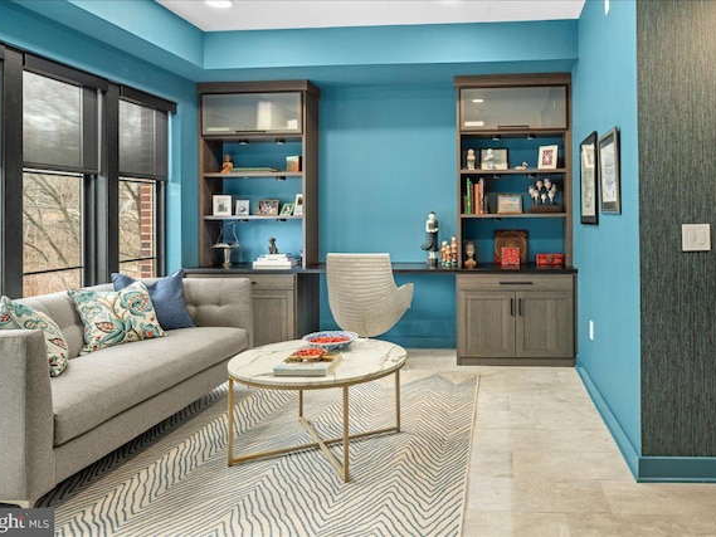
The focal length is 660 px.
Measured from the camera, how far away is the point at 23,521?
7.52 feet

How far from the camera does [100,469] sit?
2.95 meters

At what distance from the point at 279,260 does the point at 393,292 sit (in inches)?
46.3

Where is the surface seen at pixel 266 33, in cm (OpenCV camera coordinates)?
(-70, -178, 499)

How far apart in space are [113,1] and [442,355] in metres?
3.50

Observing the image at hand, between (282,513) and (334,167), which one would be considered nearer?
(282,513)

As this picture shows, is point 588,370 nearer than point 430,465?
No

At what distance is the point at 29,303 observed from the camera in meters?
3.29

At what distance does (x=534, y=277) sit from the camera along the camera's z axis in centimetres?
495

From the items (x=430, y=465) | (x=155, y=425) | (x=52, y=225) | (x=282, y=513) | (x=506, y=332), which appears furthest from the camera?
(x=506, y=332)

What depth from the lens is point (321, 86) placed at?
5.69 m

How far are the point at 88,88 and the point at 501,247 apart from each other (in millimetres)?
3390

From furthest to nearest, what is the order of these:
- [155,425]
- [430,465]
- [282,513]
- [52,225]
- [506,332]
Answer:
[506,332] > [52,225] > [155,425] > [430,465] > [282,513]

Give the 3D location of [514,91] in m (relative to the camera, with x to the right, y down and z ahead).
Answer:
(1.25, -1.42, 5.25)

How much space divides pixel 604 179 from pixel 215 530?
264 cm

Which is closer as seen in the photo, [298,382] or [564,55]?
[298,382]

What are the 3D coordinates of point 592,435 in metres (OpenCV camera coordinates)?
(1.20, 0.86, 3.35)

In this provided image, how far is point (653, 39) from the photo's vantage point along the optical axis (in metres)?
2.73

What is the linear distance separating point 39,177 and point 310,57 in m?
2.12

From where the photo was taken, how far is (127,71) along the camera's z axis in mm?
4644

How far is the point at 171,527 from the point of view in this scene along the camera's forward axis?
7.73ft

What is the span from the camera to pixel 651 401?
277 cm

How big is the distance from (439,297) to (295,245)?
4.45ft
